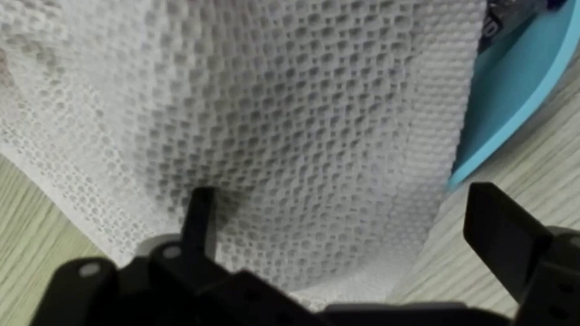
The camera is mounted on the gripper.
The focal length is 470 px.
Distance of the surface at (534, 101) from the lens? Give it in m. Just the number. 0.147
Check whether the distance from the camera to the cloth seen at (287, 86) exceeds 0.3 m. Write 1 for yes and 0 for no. 0
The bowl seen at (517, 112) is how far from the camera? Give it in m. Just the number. 0.149
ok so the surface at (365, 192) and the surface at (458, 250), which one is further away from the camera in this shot surface at (458, 250)
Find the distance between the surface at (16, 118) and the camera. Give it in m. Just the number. 0.232
